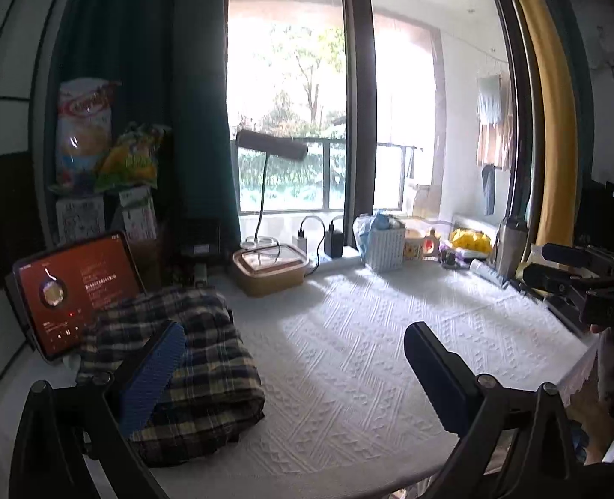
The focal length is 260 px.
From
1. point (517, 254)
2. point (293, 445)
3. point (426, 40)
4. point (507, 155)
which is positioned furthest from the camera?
point (426, 40)

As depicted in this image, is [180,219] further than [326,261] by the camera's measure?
No

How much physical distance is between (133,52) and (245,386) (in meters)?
0.793

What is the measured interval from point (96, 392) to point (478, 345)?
495mm

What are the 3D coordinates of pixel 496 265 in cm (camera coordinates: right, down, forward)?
(54.4, 4.6, 60.7)

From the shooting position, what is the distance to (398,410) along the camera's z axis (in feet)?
0.900

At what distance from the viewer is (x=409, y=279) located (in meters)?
0.614

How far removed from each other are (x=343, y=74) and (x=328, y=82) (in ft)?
0.189

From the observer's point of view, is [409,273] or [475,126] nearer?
[409,273]

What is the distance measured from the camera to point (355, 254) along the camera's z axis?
2.322 ft

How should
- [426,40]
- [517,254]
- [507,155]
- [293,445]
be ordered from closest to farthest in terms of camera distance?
[293,445] → [517,254] → [507,155] → [426,40]

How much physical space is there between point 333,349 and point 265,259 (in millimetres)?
260

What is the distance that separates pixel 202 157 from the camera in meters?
0.509

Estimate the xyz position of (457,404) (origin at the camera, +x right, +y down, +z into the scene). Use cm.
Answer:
(4.9, 5.0, 6.4)

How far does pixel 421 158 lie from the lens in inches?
85.59

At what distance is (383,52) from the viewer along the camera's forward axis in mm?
1670

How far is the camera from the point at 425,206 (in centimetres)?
224.2

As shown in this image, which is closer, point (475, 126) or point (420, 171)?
point (475, 126)

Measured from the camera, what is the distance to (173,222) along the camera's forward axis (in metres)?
0.548

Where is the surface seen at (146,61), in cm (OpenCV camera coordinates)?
(-40.0, -47.6, 44.3)

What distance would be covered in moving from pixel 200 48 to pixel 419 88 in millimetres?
2183

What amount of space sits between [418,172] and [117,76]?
237.6cm

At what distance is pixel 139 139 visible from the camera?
448mm
